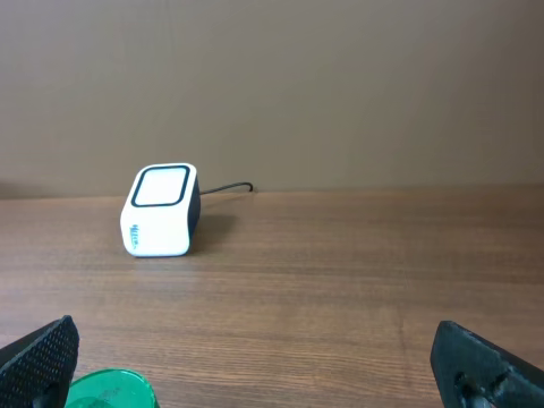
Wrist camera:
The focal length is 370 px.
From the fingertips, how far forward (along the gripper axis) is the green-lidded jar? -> 0.073 m.
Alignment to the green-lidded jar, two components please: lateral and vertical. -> 0.082 m left and 0.112 m down.
